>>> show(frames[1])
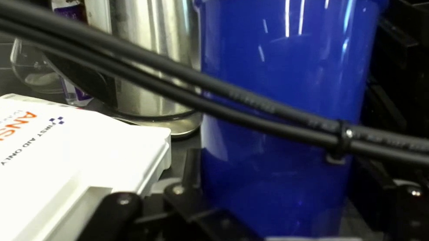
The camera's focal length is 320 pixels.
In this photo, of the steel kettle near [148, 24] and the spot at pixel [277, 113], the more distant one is the steel kettle near [148, 24].
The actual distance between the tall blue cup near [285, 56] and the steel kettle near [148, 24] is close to 25.7 centimeters.
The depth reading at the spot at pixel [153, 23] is 33.8 centimeters.
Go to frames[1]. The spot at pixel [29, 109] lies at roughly 27.3 centimeters from the camera.
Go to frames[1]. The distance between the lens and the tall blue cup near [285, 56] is 11.0 centimeters.
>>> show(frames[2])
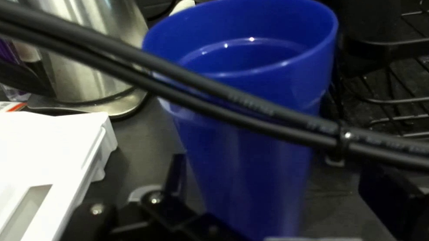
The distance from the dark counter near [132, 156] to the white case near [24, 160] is 9.8 centimeters.
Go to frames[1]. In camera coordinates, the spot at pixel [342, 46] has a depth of 11.1 centimeters.
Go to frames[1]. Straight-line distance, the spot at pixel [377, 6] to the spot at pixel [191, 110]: 27.3 centimeters.
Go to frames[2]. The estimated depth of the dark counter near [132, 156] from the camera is 31.2 centimeters.
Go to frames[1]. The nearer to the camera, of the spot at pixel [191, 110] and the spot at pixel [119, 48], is the spot at pixel [119, 48].
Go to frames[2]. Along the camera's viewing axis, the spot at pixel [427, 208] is 10.7 centimeters out.
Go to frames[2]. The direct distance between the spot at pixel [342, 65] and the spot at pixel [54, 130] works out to 23.9 centimeters.
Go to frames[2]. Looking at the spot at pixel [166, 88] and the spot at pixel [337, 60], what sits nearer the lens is the spot at pixel [166, 88].
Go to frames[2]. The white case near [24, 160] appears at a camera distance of 23.4 centimeters.
